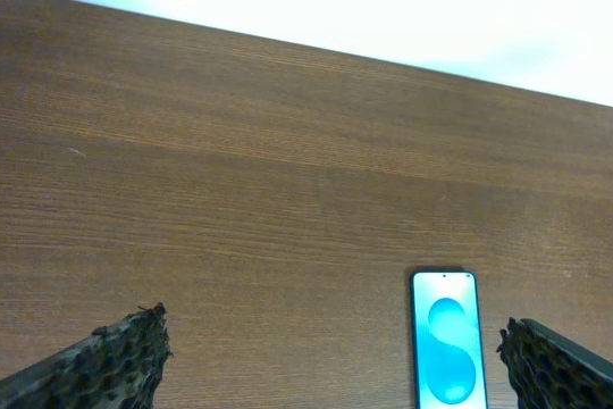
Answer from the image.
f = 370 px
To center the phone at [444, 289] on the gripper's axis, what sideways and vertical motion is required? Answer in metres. 0.108 right, 0.180 down
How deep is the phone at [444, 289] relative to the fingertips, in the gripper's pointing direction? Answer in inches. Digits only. 9.5
